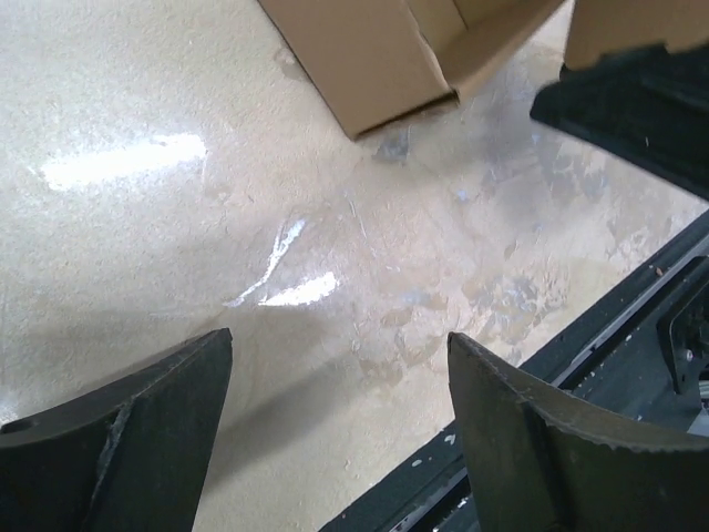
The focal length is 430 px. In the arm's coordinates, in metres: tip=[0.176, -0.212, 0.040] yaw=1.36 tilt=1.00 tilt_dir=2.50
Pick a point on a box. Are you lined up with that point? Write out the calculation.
Box: pixel (384, 60)
Spot straight below the gripper: (299, 332)
Error right in the picture ~ 0.008 m
Error up in the picture ~ 0.093 m
Picture right, in the arm's axes = (cos(yaw), sin(yaw)) = (cos(1.36), sin(1.36)) = (0.209, 0.978)
Picture up, in the arm's axes = (-sin(yaw), cos(yaw)) = (-0.978, 0.209)
Move = error right * picture right + error up * picture up = 0.008 * (0.209, 0.978) + 0.093 * (-0.978, 0.209) = (-0.089, 0.027) m
Goal = tip + move = (0.176, -0.212) + (-0.089, 0.027) = (0.087, -0.185) m
Length of the move = sqrt((-0.089)**2 + 0.027**2) = 0.093 m
Lined up (within 0.02 m)? 0.093 >= 0.02, so no
